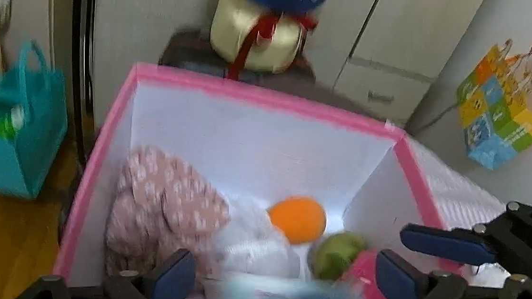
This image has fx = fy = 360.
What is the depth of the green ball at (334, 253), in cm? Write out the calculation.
True size ≈ 4.6 cm
Edges: (313, 276), (354, 233)
Size in pixels = √((354 - 313)² + (276 - 233)²) = 59 px
Distance from the camera = focal length × true size / size in pixels = 360 × 4.6 / 59 = 28.1 cm
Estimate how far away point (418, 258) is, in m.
0.22
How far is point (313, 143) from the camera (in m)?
0.26
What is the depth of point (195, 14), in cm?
79.4
